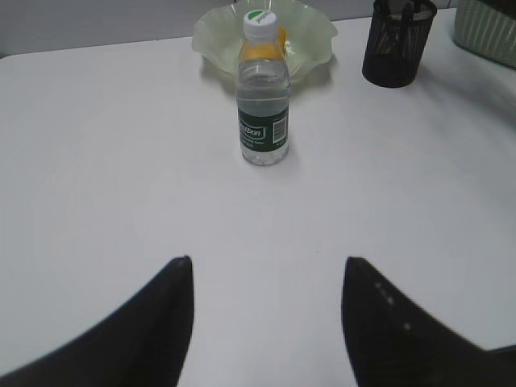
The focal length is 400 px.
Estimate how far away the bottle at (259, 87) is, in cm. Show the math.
Actual size ≈ 5.5 cm
Opposite edges: (236, 87), (289, 87)
Apparent size = 289 - 236 = 53 px
Distance = focal length × actual size / apparent size = 400 × 5.5 / 53 = 41.5 cm
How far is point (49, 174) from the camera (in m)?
0.474
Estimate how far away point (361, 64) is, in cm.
61.9
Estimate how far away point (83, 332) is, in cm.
34.9
